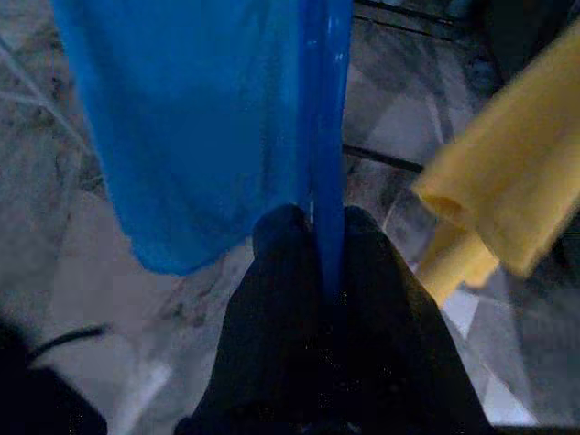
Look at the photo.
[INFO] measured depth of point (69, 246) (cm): 76
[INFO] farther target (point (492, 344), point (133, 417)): point (492, 344)
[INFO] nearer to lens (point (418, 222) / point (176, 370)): point (176, 370)
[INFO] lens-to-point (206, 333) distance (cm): 70
